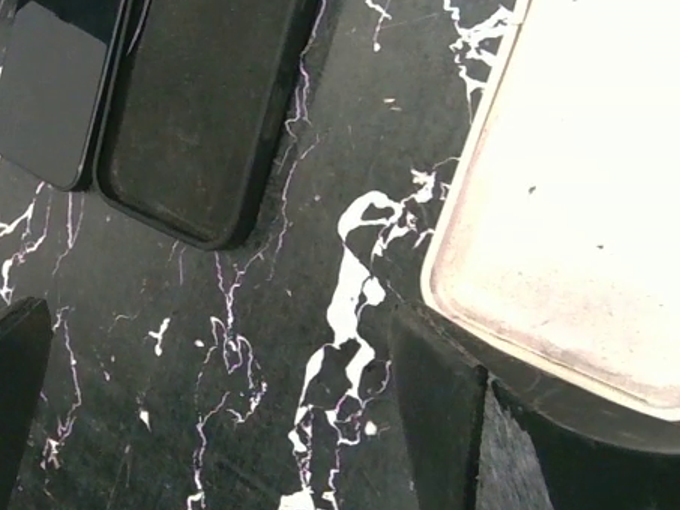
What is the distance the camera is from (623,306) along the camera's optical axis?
0.572ft

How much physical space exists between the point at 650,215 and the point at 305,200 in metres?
0.100

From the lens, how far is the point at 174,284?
0.802 feet

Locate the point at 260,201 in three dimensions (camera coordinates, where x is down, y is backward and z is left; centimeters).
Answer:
(-1.9, -22.5, 2.8)

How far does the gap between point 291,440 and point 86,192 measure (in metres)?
0.135

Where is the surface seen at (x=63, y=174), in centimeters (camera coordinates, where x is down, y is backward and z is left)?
(-3.4, -26.5, 11.8)

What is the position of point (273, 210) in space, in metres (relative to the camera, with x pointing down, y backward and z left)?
(-0.015, -0.223, 0.023)

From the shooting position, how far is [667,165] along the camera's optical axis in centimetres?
16.9

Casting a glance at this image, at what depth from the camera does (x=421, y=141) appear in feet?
0.654

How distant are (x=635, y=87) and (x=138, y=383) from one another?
198 millimetres

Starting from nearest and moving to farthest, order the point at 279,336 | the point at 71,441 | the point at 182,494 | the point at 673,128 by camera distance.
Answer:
the point at 673,128 < the point at 279,336 < the point at 182,494 < the point at 71,441

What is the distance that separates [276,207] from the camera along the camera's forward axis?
22.3 cm

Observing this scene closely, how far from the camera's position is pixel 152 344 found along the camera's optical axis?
0.251 meters

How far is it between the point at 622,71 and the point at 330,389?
124 mm

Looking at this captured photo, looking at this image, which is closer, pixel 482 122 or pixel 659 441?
pixel 659 441

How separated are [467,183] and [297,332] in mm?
75

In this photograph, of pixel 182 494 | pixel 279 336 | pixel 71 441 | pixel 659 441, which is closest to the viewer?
pixel 659 441

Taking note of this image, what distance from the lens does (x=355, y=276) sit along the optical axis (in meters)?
0.211

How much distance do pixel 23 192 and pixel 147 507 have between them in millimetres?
151

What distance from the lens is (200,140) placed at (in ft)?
0.763

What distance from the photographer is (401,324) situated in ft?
0.464

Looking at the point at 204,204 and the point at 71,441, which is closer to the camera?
the point at 204,204

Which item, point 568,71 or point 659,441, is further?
point 568,71
